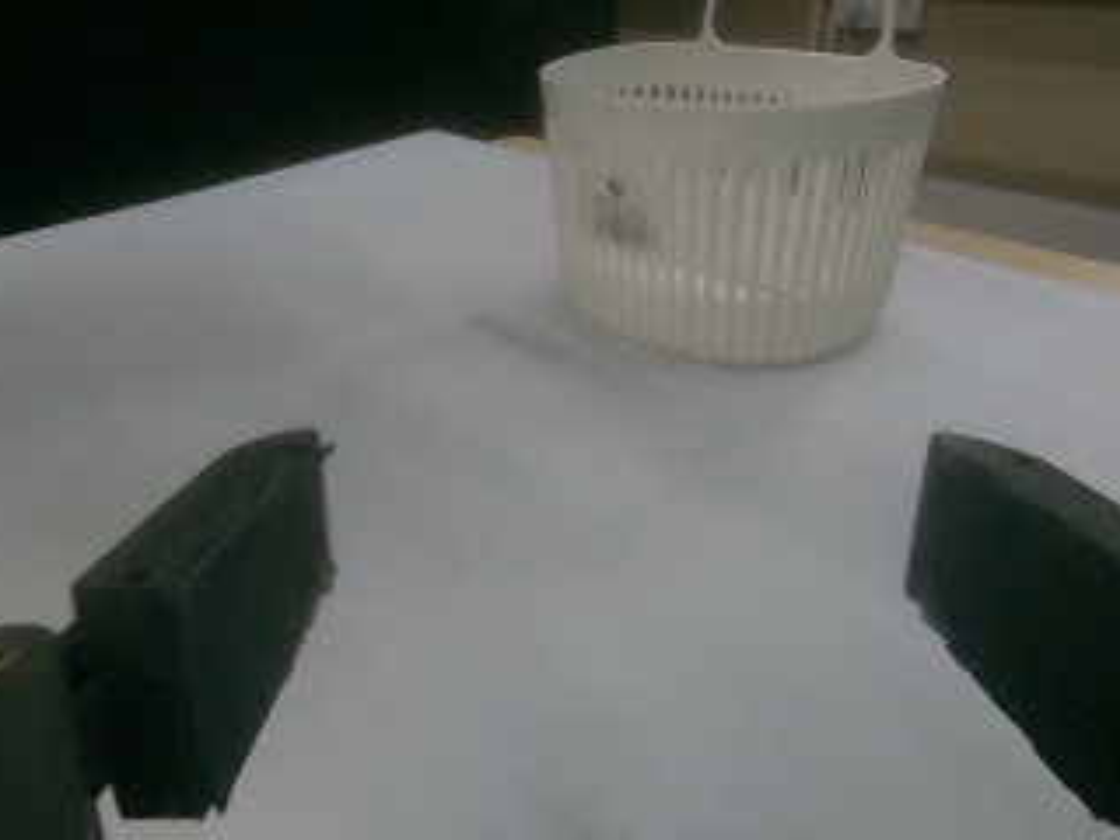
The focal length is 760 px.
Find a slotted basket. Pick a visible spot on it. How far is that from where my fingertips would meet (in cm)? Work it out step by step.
Where the fingertips would meet: pixel (607, 478), depth ≈ 11.2 cm
Slotted basket: pixel (736, 194), depth ≈ 26.6 cm
Forward = object depth - fingertip depth = 26.6 - 11.2 = 15.4 cm
Right of the fingertips ≈ 5.8 cm
Down from the fingertips ≈ -8.8 cm
Straight-line distance = √(forward² + right² + down²) = √(15.4² + 5.8² + (-8.8)²) = 18.7 cm
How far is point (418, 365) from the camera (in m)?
0.320
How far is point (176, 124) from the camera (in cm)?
57.5
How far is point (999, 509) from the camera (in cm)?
8.2
